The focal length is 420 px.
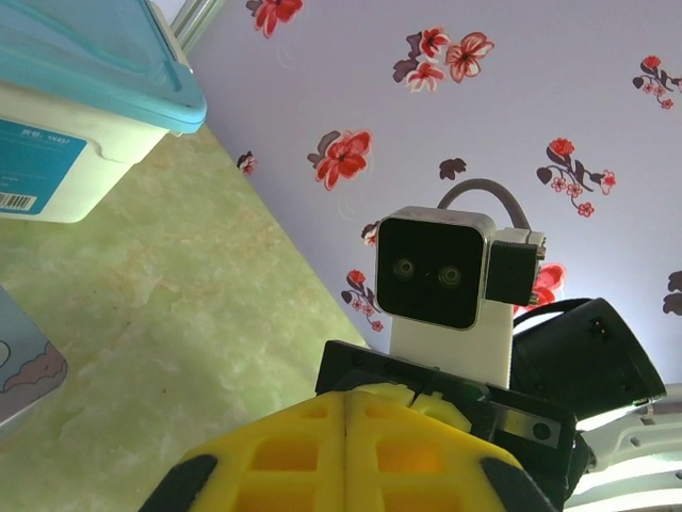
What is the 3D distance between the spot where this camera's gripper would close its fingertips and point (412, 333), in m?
0.09

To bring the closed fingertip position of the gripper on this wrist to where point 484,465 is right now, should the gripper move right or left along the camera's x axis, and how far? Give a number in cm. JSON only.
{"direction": "right", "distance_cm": 2.0}

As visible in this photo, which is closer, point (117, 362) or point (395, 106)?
point (117, 362)

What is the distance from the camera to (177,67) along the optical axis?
0.35 m

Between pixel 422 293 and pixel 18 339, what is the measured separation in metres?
0.24

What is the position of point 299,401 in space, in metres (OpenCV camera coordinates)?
(-0.048, 0.171, 0.490)

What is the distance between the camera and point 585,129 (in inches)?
22.53

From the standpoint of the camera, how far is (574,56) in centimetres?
55.9

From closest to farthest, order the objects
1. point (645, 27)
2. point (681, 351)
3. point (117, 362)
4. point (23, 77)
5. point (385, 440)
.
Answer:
point (385, 440), point (23, 77), point (117, 362), point (645, 27), point (681, 351)

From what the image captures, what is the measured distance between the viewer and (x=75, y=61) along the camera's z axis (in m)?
0.26

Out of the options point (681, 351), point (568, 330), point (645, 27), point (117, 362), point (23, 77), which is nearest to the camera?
point (568, 330)

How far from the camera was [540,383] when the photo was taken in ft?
0.69

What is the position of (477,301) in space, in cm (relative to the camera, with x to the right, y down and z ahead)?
(5.1, 1.7, 15.7)

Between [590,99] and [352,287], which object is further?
[352,287]

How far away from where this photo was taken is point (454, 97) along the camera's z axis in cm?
62.4

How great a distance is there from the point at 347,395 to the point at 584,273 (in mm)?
632

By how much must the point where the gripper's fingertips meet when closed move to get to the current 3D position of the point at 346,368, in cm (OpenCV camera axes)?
(0.1, 1.7, 8.0)

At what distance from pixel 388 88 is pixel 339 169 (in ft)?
0.49

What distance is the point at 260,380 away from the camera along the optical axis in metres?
0.47

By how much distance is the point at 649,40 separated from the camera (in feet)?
1.73

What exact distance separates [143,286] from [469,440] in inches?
16.56

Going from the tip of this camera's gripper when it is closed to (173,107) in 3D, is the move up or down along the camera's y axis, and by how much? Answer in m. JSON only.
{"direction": "up", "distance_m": 0.142}

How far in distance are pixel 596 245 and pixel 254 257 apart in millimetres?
490

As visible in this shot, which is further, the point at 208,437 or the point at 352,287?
the point at 352,287

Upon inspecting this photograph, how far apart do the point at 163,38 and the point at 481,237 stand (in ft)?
1.19

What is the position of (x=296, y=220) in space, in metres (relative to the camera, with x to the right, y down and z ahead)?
(-0.080, -0.064, 0.761)

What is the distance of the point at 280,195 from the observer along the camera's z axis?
763 millimetres
